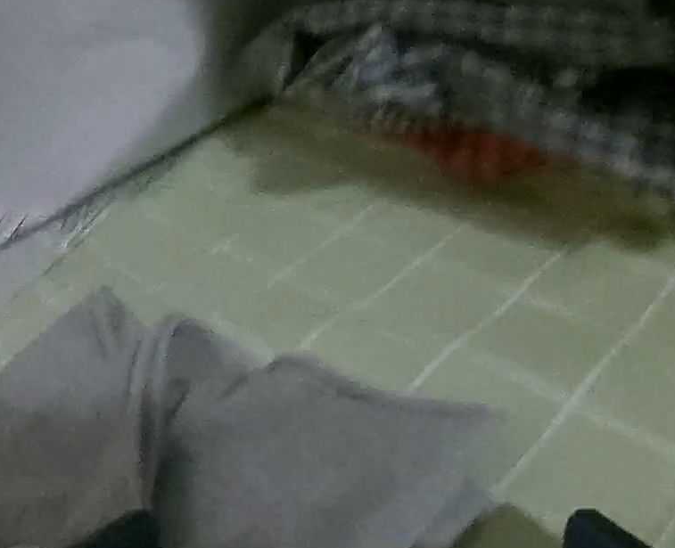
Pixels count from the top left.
is the surface at (352, 31) further away than 20 centimetres from cam
Yes or no?
=> yes
What's the spatial distance between the surface at (102, 81) and the surface at (349, 432) in cm? Round it. Say it as you would aloud.
=> twenty-five centimetres
what depth is the surface at (439, 500) at
(Unit: cm) Round it. Say it as you would aloud.
=> sixteen centimetres
Estimate the extra distance from the camera to the surface at (12, 257) compared with the surface at (349, 432). (Unit: cm) Round it. Say it as you would aloud.
=> thirteen centimetres
